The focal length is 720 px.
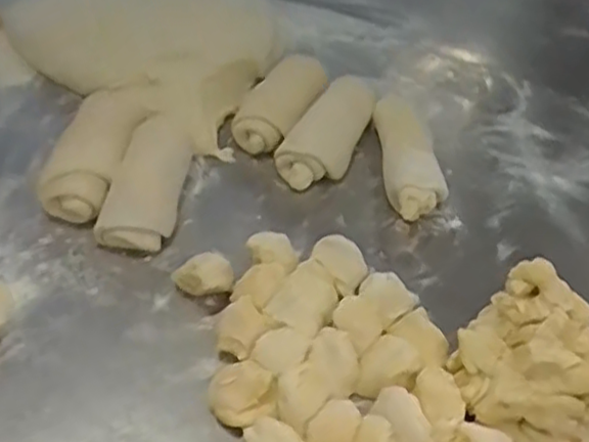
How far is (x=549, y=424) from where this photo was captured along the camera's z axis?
472 millimetres

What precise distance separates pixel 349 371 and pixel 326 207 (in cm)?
18.3

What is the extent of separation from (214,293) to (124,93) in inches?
8.30

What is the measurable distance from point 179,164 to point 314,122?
0.429 feet

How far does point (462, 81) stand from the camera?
80.0cm

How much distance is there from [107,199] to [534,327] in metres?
0.341

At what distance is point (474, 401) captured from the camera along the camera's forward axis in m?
0.485

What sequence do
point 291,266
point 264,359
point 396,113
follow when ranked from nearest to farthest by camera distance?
point 264,359 → point 291,266 → point 396,113

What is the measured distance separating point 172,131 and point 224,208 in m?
0.085

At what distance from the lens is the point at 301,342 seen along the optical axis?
1.652 ft

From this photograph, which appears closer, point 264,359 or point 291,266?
point 264,359

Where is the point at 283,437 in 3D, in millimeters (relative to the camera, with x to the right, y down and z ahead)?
(-7, 131, 436)

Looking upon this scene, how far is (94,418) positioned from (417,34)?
68.3cm

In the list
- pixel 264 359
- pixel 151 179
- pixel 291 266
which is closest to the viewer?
pixel 264 359

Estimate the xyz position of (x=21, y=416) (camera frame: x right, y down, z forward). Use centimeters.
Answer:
(-17.9, 12.9, 47.4)

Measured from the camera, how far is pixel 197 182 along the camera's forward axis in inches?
25.58

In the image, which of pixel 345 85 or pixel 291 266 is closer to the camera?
pixel 291 266

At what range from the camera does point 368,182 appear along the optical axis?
66.4cm

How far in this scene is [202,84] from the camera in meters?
0.698

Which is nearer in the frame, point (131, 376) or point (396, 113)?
point (131, 376)

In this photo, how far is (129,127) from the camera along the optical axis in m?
0.652

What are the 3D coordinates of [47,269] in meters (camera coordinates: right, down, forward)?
(-0.198, 0.039, 0.576)

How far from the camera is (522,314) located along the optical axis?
489 mm
